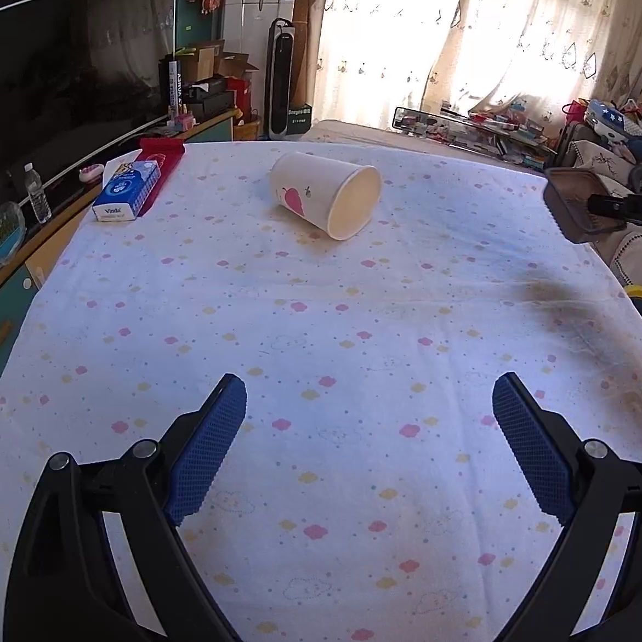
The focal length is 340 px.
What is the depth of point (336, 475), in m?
0.153
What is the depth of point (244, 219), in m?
0.295
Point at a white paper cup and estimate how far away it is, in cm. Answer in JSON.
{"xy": [325, 194], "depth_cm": 25.8}
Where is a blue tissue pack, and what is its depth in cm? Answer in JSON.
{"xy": [126, 191], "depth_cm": 26.7}
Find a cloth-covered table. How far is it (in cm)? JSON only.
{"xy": [314, 341], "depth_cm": 21.2}
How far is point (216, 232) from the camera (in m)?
0.280
